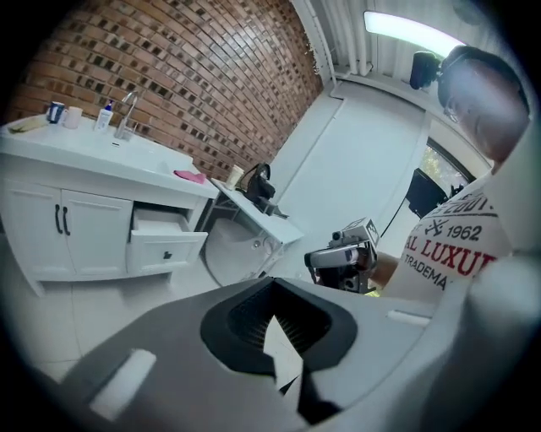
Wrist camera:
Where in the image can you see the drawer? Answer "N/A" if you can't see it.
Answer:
(165, 244)
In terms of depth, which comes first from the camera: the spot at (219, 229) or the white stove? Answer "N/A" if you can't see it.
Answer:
N/A
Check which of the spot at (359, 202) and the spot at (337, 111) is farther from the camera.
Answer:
The spot at (337, 111)
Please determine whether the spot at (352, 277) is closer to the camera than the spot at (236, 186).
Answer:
Yes
